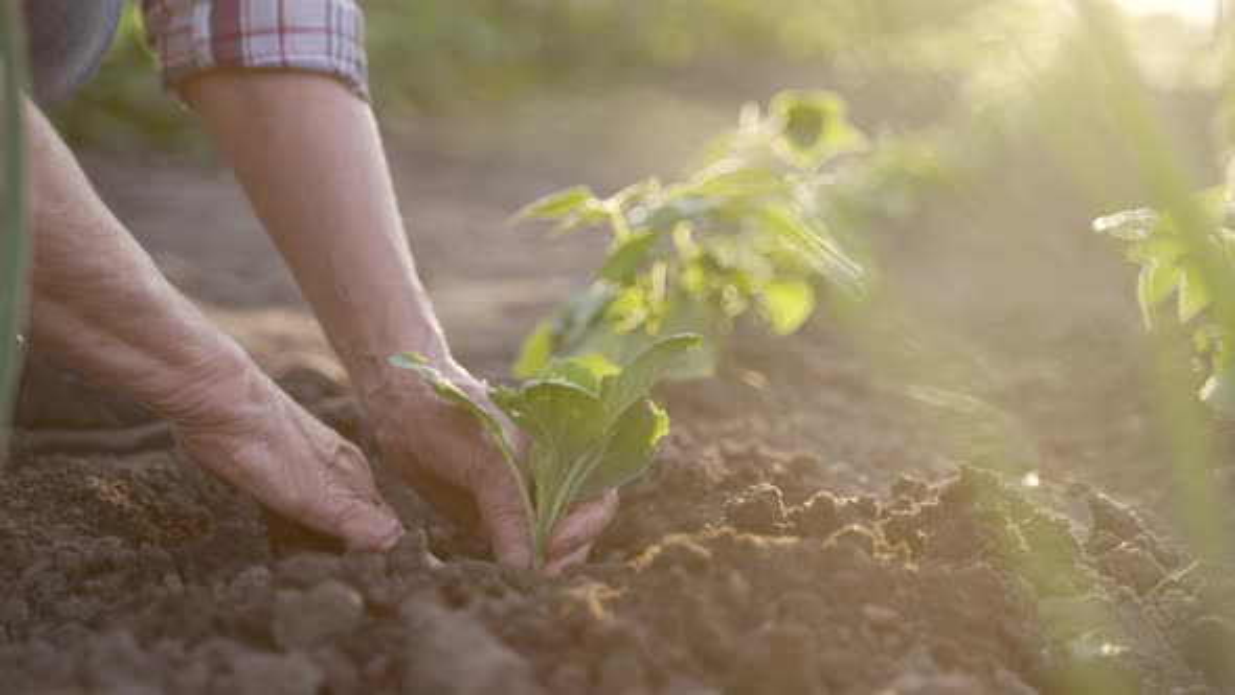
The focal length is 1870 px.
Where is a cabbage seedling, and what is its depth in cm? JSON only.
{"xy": [574, 426], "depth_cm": 97.0}
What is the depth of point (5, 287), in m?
0.715
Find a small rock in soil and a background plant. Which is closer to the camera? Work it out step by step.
Small rock in soil: pixel (315, 614), depth ≈ 82.9 cm
Background plant: pixel (733, 235), depth ≈ 152.3 cm
Compare the depths: 82.9 < 152.3
Closer: small rock in soil
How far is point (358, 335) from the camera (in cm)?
107.2
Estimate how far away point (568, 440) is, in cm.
97.7
